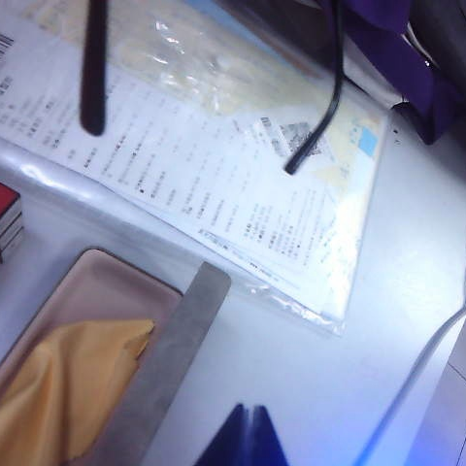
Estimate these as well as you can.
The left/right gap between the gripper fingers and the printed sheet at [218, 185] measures 4 cm left.
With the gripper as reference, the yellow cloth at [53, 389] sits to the left.
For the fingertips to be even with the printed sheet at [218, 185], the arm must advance 21 cm.
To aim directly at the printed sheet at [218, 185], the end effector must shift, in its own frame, down.
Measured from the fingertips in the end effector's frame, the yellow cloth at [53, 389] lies 11 cm left, 10 cm down and 9 cm forward.
